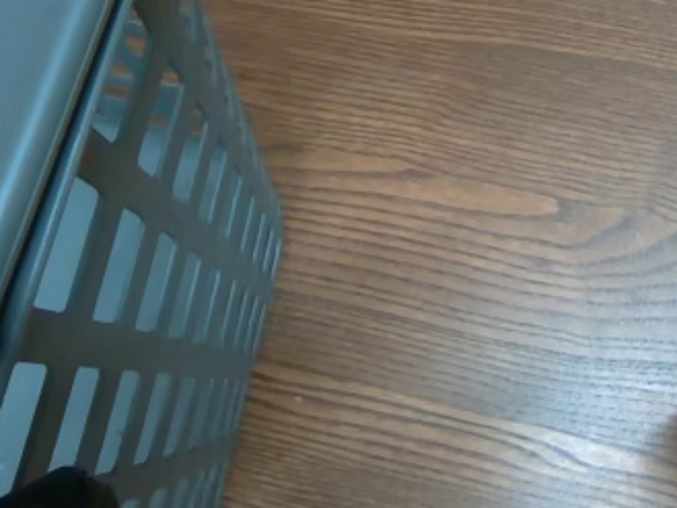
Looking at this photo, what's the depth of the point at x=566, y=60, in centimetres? Looks like 37.3 centimetres.
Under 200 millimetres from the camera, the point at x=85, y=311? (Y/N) Y
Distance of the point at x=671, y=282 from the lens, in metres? The depth is 0.336 metres.
